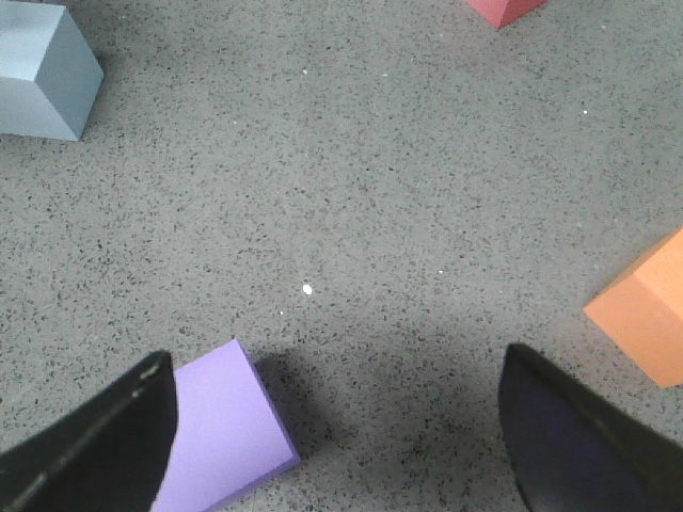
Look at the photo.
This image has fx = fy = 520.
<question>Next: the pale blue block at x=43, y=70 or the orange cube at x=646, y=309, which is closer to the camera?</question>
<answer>The orange cube.</answer>
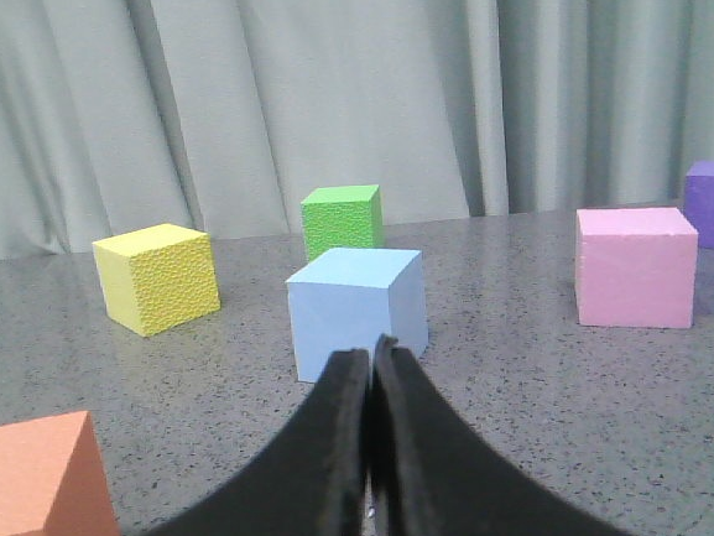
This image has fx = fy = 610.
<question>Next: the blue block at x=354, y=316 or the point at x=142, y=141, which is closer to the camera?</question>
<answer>The blue block at x=354, y=316.</answer>
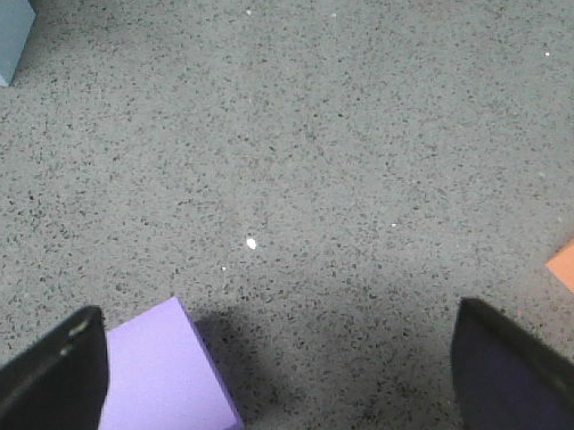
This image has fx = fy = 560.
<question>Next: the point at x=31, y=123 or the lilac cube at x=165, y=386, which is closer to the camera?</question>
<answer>The lilac cube at x=165, y=386.</answer>
